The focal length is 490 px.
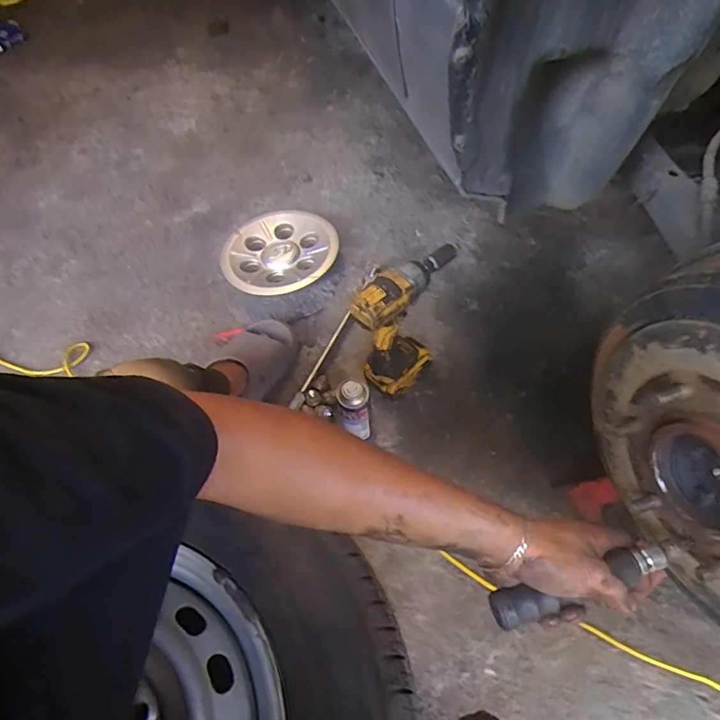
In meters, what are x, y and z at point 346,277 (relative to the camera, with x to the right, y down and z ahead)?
(-0.029, -0.182, 1.086)

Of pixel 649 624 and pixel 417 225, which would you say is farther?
pixel 417 225

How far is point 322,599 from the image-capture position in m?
0.521

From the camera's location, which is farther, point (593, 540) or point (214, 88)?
point (214, 88)

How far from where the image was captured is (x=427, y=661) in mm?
669

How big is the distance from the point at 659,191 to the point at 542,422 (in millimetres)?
399

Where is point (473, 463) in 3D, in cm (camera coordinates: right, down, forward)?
(19.1, 17.3, 82.0)

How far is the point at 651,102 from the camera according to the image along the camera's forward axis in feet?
1.910

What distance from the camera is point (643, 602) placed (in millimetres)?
686

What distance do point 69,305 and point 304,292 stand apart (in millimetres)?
554

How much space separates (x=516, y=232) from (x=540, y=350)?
30.4 centimetres

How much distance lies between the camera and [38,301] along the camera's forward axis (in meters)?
1.130

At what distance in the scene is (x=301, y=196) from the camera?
1.276 m

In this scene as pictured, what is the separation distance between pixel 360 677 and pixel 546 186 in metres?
0.676

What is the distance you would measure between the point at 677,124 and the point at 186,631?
152.2 centimetres

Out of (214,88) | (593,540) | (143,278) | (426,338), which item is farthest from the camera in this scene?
(214,88)

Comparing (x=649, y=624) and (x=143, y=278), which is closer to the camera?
(x=649, y=624)

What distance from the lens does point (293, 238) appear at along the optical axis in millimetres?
1150

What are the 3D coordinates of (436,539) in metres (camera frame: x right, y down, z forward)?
(0.058, 0.135, 0.370)

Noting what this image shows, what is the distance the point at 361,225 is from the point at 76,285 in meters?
0.679

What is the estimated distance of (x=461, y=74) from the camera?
500 mm

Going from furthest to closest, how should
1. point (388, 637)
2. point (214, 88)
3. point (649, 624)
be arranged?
point (214, 88)
point (649, 624)
point (388, 637)

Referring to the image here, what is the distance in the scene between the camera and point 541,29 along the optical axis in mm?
494
